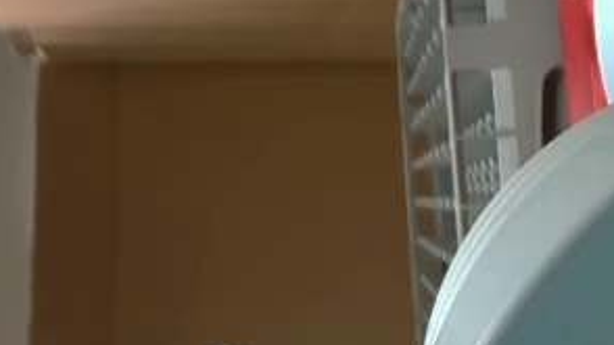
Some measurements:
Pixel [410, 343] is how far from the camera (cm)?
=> 106.6 centimetres
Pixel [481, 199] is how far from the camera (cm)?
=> 50.0 centimetres
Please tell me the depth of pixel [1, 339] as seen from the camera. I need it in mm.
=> 2701 millimetres
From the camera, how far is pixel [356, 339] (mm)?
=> 1087 millimetres
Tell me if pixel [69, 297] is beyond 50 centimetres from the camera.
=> yep
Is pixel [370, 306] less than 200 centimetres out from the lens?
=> yep
